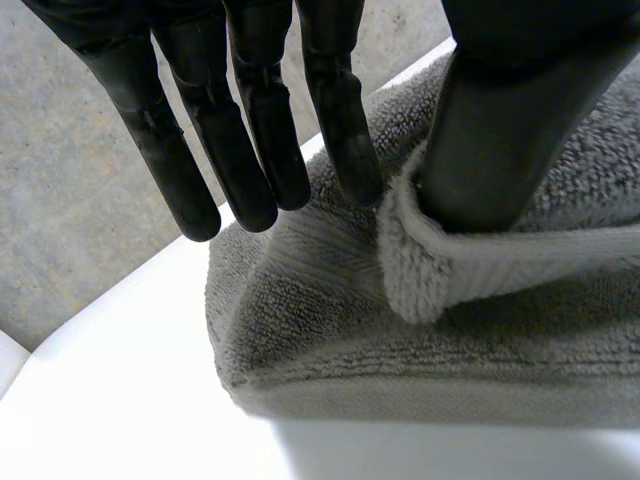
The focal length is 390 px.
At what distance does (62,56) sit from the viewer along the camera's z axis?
504 mm

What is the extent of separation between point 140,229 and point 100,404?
306 mm

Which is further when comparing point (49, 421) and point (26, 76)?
point (26, 76)

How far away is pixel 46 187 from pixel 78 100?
12.6 cm

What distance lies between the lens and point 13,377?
0.494 meters

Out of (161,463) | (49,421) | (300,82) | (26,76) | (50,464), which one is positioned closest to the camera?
(161,463)

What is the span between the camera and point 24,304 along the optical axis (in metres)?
0.553

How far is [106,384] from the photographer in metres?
0.359

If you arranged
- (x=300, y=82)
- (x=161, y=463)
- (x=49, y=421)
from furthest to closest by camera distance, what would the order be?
(x=300, y=82) > (x=49, y=421) > (x=161, y=463)

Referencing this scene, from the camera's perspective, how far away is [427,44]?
68.1 cm

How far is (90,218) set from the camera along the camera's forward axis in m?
0.558

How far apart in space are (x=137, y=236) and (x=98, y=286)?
0.308 feet

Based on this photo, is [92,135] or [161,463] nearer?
[161,463]

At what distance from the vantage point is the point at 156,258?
1.901 ft

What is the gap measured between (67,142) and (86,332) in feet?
0.840

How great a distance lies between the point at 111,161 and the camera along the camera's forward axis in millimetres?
550

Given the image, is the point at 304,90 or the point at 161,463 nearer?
the point at 161,463

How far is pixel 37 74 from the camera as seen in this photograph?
498mm

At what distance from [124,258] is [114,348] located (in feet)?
0.682

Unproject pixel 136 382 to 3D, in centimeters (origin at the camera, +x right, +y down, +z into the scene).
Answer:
(-15.9, 12.0, 33.6)

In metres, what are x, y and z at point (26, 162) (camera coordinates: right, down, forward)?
(-0.390, -0.107, 0.516)

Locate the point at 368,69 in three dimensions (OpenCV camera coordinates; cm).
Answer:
(8.0, -29.1, 65.4)
